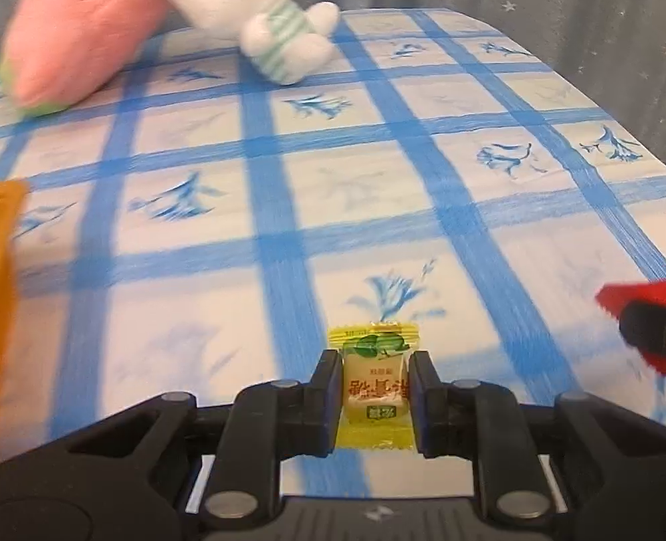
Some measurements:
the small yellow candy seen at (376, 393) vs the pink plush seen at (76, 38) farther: the pink plush
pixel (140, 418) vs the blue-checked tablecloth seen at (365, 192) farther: the blue-checked tablecloth seen at (365, 192)
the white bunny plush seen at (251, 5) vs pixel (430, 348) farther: the white bunny plush seen at (251, 5)
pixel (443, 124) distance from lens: 39 cm
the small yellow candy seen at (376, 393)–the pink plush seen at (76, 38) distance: 40 cm
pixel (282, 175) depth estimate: 34 cm
